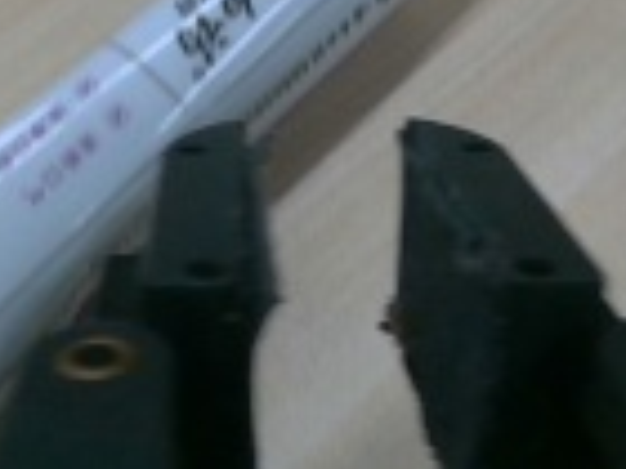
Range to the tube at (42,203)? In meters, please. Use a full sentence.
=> The camera sees the tube at (42,203) at a depth of 0.142 m.
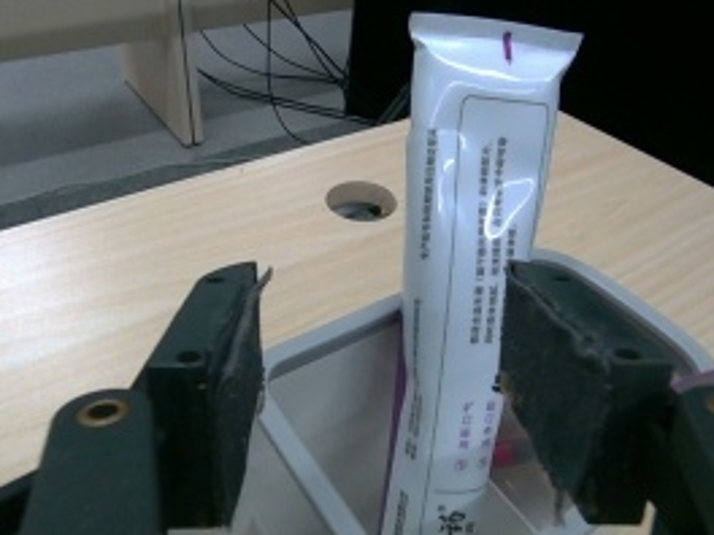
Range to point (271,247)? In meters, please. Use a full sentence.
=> The camera sees point (271,247) at a depth of 0.369 m.
